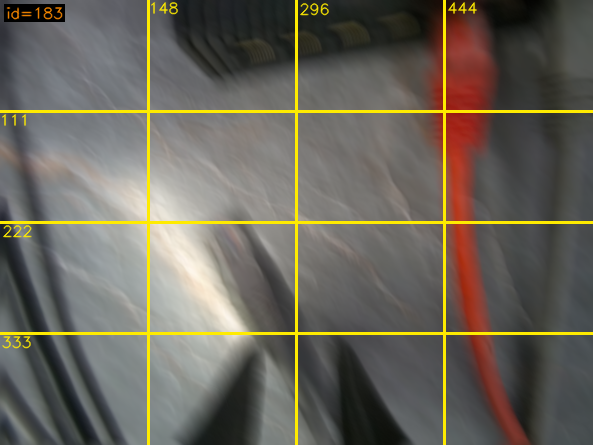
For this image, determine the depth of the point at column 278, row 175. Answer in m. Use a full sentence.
The photo places the point at column 278, row 175 at a depth of 0.093 metres.
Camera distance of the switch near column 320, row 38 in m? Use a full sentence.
The switch near column 320, row 38 appears at a camera distance of 0.073 metres.
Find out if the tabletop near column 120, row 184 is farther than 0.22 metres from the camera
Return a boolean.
False
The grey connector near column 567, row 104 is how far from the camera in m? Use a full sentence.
From the lens, the grey connector near column 567, row 104 is about 0.068 metres away.
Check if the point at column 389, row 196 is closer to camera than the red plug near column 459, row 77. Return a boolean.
False
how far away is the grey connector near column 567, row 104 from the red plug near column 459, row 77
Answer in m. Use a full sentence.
Measured in 3D, the distance from the red plug near column 459, row 77 to the grey connector near column 567, row 104 is 0.031 metres.
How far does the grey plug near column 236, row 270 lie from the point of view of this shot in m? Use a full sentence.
From the lens, the grey plug near column 236, row 270 is about 0.090 metres away.
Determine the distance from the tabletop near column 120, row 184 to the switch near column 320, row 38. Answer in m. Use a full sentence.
The Euclidean distance from the tabletop near column 120, row 184 to the switch near column 320, row 38 measures 0.090 metres.
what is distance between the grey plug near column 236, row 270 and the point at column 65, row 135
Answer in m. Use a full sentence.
As the crow flies, the grey plug near column 236, row 270 to the point at column 65, row 135 is 0.086 metres.
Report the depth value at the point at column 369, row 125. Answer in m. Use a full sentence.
Looking through the camera, the point at column 369, row 125 is about 0.088 metres away.
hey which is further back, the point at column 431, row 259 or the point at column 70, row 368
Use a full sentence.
Of the point at column 431, row 259 and the point at column 70, row 368, the one with the larger depth is the point at column 70, row 368.
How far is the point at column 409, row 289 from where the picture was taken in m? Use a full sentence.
Measured from the camera, the point at column 409, row 289 is 0.096 metres away.
